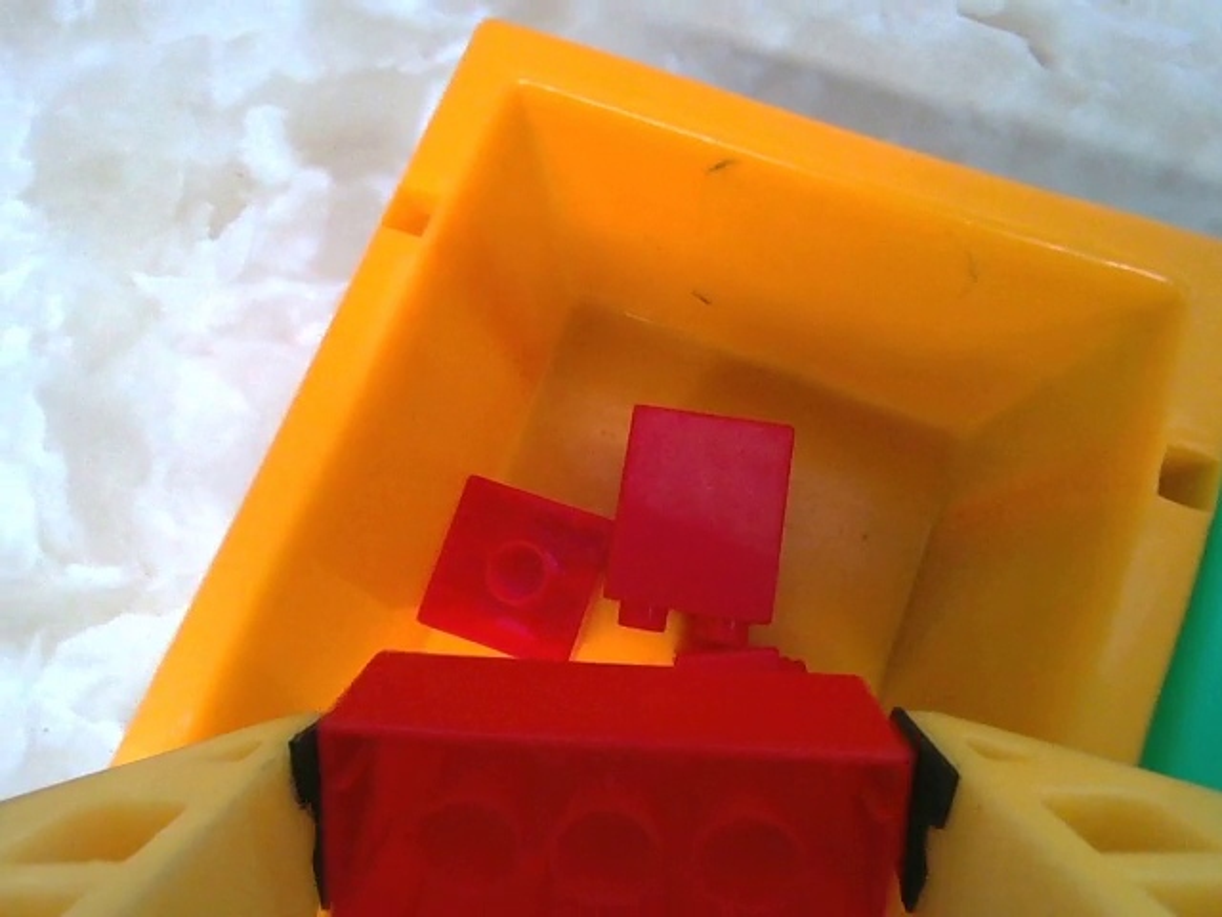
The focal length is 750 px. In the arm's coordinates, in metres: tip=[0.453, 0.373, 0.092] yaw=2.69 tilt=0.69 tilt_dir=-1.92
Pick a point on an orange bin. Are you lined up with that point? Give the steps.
Orange bin: at (459, 306)
Where the gripper would land, going straight down: (616, 750)
Offset right in the picture: about -0.027 m
Offset up in the picture: about 0.067 m
Picture right, in the arm's axes = (cos(yaw), sin(yaw)) = (cos(2.69), sin(2.69)) = (-0.900, 0.436)
Picture up, in the arm's axes = (-sin(yaw), cos(yaw)) = (-0.436, -0.900)
Move = offset right * picture right + offset up * picture up = -0.027 * (-0.900, 0.436) + 0.067 * (-0.436, -0.900) = (-0.005, -0.072) m
Target = tip + move = (0.453, 0.373) + (-0.005, -0.072) = (0.448, 0.301) m
Length of the move = sqrt((-0.005)^2 + (-0.072)^2) = 0.072 m
Lined up (within 0.02 m)? 0.072 >= 0.02, so no
